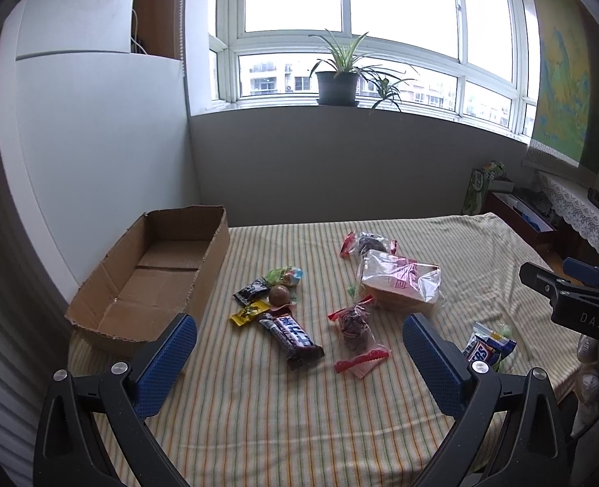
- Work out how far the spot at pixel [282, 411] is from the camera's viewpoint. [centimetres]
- 18.7 centimetres
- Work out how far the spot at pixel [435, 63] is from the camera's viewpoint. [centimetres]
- 115.7 centimetres
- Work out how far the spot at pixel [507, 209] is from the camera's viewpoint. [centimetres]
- 67.4 centimetres
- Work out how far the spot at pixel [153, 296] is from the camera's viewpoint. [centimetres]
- 29.9 centimetres
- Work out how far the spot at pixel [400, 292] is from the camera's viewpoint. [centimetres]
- 25.9 centimetres
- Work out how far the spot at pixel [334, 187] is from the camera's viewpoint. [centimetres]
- 86.1 centimetres
